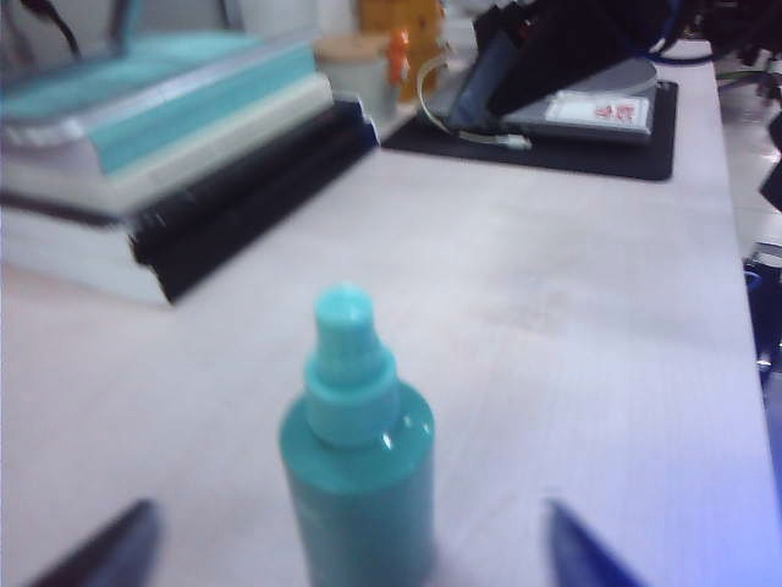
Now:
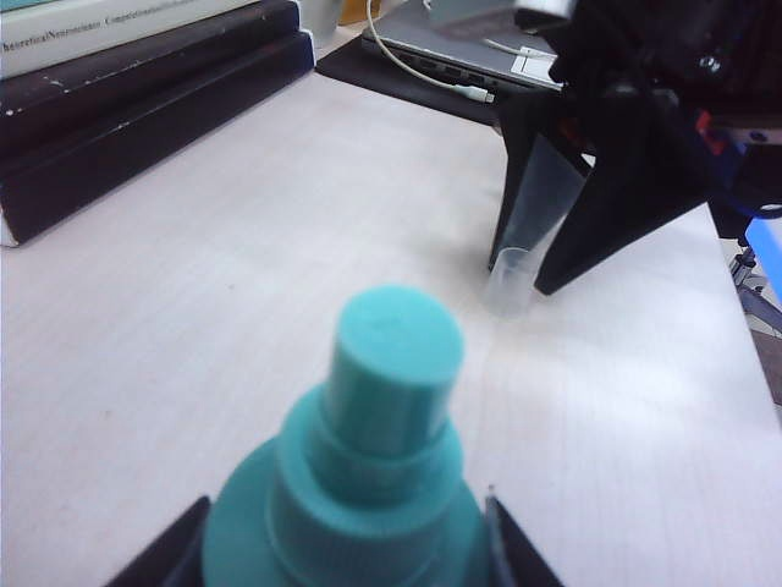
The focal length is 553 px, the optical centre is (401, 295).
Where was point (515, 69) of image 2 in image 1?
[548, 115]
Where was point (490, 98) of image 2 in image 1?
[528, 146]
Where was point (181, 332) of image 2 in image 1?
[275, 349]
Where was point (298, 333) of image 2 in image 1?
hidden
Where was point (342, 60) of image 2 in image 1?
[402, 135]
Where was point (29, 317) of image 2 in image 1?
[180, 347]
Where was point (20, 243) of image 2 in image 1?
[171, 301]
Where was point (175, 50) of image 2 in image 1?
[268, 155]
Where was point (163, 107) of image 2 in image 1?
[262, 197]
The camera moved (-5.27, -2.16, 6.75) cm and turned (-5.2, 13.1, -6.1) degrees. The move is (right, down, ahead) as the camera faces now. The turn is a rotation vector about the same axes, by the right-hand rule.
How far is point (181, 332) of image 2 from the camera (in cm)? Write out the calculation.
Match in image 1: (275, 349)
Lens distortion: small
Without the rotation = (275, 349) rotated by (5.2, -13.1, 6.1) degrees = (130, 279)
Shift in y = 279 - 332 = -53 px
Pixels from centre = 279 - 295 = -16 px
Depth = (focal length * move down - pixels from centre * move ahead) / shift = (553 * (-2.16) - (-16) * 6.75) / (-53) = (-1194.48 - (-108)) / (-53) = -1086.48 / (-53) = 20.5 cm
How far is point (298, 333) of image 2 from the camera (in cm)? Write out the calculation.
Match in image 1: hidden, so can't triangulate
Depth ~ 21.8 cm
